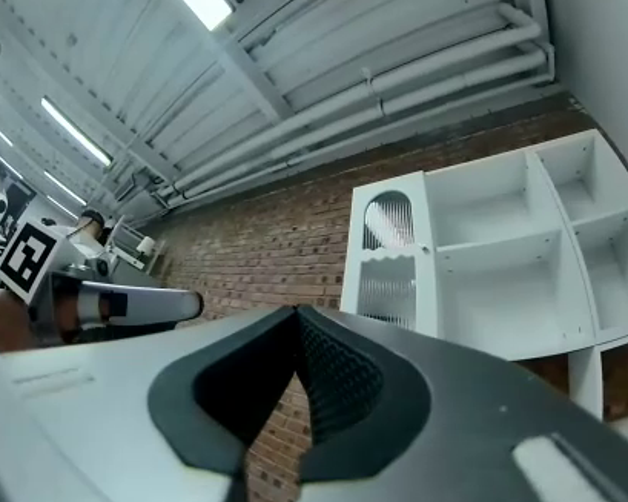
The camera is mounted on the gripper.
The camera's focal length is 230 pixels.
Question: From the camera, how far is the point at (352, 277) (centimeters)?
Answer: 80.6 centimeters

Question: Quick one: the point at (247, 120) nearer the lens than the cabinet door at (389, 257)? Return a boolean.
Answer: False

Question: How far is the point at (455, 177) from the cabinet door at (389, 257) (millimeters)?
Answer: 419 millimeters

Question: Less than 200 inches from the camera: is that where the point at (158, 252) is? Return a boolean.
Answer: True

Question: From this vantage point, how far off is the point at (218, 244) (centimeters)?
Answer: 199.1 centimeters

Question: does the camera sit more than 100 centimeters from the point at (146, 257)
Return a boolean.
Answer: True

